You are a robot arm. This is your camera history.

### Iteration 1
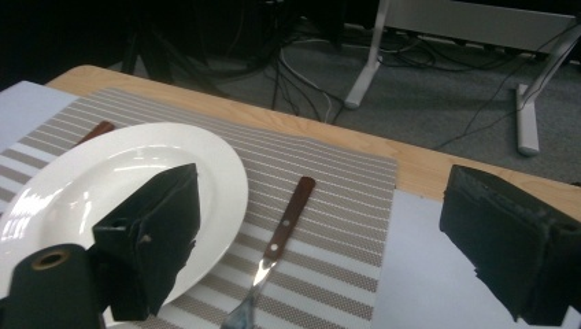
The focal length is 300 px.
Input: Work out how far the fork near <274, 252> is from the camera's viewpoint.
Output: 0.9 feet

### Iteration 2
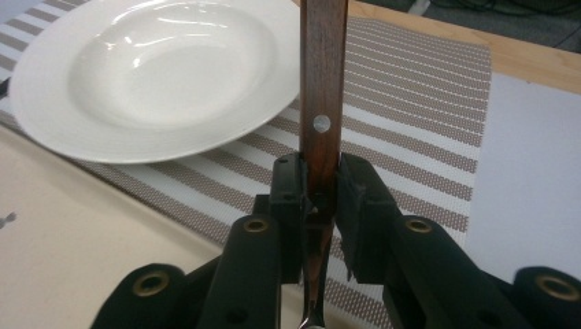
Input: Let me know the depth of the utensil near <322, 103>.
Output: 0.3 feet
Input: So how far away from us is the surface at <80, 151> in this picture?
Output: 0.5 feet
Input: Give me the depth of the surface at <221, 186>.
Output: 0.6 feet
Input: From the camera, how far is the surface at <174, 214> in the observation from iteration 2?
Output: 0.6 feet
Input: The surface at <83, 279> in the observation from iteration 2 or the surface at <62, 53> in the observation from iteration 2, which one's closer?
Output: the surface at <83, 279> in the observation from iteration 2
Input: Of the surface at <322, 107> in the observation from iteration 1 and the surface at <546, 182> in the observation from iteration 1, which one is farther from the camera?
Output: the surface at <322, 107> in the observation from iteration 1
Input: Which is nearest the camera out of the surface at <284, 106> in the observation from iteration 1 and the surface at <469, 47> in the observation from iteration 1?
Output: the surface at <284, 106> in the observation from iteration 1
